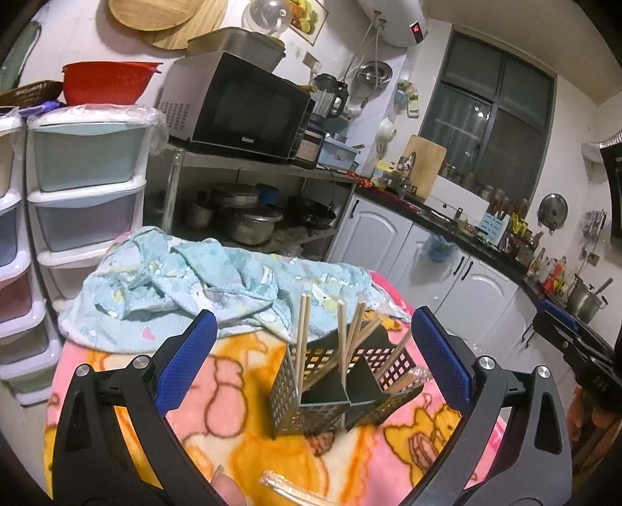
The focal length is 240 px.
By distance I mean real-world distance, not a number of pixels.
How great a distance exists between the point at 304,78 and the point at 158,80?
85.1 cm

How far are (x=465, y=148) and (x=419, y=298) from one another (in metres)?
1.367

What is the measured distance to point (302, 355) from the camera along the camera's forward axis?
0.813ft

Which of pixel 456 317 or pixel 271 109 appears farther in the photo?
pixel 456 317

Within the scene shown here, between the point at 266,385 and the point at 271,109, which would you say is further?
the point at 271,109

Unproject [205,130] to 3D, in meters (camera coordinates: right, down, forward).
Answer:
(-0.272, -0.303, 0.523)

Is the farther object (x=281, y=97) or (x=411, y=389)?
(x=281, y=97)

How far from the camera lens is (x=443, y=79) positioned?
153.7 cm

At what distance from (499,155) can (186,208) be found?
88.74 inches

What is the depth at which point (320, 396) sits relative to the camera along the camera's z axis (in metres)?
0.269

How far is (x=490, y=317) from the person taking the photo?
3.785 ft

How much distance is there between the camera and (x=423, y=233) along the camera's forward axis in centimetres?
132.1

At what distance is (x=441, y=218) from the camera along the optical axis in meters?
1.570

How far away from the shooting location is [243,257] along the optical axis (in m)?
0.485

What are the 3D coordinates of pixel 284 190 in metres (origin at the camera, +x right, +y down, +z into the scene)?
(-0.169, -0.373, 1.522)

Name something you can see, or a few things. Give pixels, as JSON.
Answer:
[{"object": "perforated holder", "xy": [311, 393]}]

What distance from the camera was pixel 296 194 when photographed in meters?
1.644

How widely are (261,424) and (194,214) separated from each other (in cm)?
82.3
